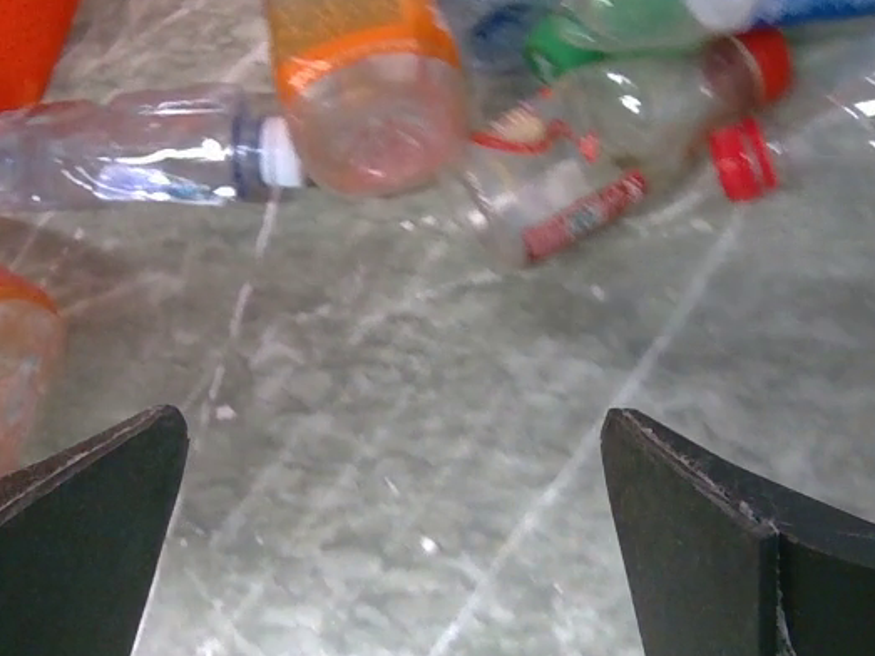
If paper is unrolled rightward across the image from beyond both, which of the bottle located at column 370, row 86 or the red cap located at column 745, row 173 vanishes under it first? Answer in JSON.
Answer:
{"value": "the bottle"}
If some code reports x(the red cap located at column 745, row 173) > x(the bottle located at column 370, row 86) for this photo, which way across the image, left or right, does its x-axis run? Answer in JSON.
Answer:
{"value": "right"}
